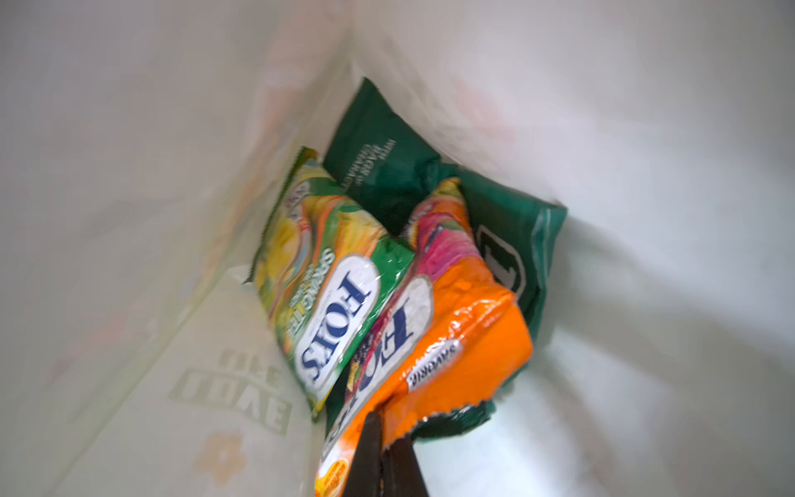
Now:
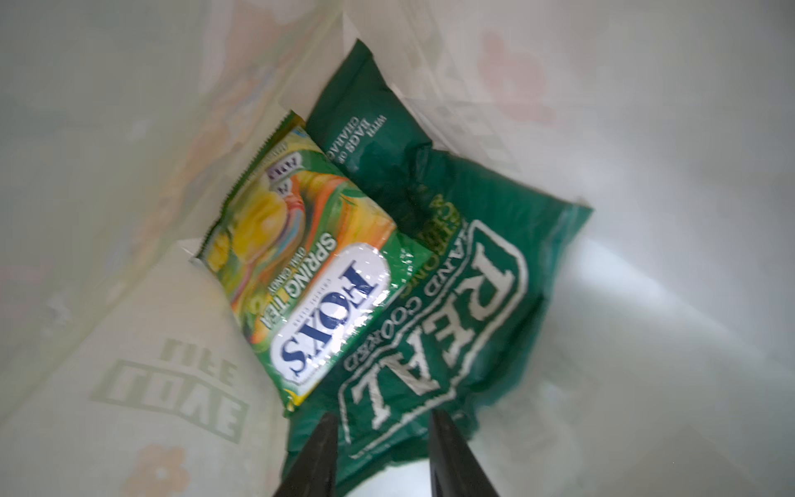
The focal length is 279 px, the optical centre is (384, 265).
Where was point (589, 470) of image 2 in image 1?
out of view
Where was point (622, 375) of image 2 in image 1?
[633, 443]
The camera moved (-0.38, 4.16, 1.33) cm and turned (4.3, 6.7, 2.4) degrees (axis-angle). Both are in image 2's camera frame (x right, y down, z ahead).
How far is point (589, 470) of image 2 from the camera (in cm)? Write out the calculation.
Match in image 1: out of view, so can't triangulate
Depth ≈ 14.2 cm
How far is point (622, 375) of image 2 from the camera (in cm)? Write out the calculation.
Match in image 1: (633, 443)
Lens distortion: small, but non-square pixels can throw off triangulation
Depth ≈ 14.2 cm
